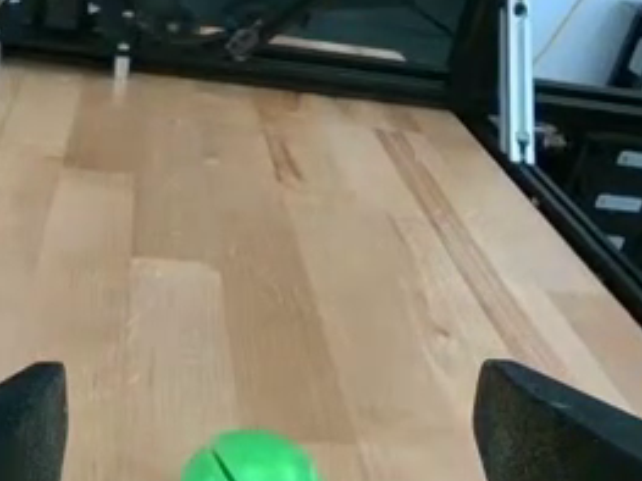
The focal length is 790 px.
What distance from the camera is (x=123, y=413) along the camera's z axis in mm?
298

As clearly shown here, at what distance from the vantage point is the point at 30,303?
34.4 cm

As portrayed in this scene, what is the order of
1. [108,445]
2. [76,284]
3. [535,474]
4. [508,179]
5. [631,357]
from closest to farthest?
[535,474] < [108,445] < [76,284] < [631,357] < [508,179]

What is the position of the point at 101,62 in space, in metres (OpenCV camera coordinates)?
(-0.183, -0.148, 0.642)

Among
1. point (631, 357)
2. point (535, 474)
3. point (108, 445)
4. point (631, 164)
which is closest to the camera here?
point (535, 474)

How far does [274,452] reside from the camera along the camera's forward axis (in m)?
0.23

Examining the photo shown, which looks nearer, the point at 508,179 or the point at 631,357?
the point at 631,357

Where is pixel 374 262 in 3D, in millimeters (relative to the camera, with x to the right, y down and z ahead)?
(28, 13, 452)

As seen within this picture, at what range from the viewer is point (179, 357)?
33.7 cm

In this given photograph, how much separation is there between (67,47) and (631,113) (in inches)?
19.65

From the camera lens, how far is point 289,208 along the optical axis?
0.49 m

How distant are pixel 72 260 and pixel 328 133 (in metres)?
0.28

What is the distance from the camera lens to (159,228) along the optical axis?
1.413 feet

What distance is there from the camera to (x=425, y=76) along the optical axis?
0.73 m

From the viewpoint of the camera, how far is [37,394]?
9.2cm

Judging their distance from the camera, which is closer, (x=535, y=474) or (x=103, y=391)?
(x=535, y=474)

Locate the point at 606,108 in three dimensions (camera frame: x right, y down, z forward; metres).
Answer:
(0.248, -0.116, 0.757)

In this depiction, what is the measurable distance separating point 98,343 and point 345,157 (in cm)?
29.2

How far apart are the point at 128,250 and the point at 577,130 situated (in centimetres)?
49.0

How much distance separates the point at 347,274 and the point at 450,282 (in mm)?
60

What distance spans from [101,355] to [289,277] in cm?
12.3

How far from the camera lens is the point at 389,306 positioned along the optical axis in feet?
1.36

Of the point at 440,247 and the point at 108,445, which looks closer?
the point at 108,445
